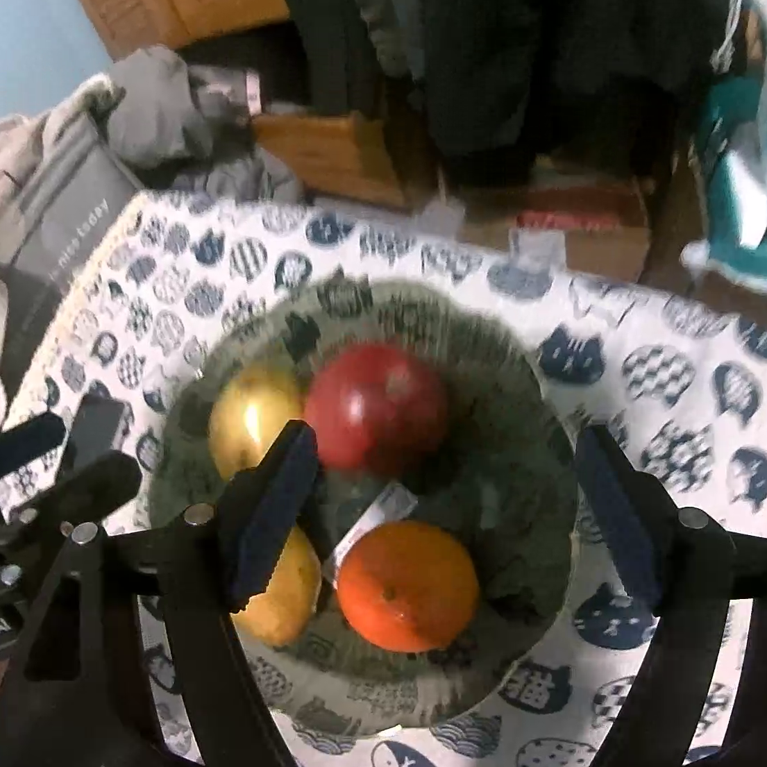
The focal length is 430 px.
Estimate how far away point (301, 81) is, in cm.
73.6
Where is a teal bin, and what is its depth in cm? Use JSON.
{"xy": [734, 101], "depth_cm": 35.1}
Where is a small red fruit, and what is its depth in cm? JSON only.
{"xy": [375, 409], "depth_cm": 18.8}
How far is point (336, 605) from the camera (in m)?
0.20
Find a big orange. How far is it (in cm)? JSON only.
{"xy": [406, 587], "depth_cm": 15.2}
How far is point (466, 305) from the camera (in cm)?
25.9
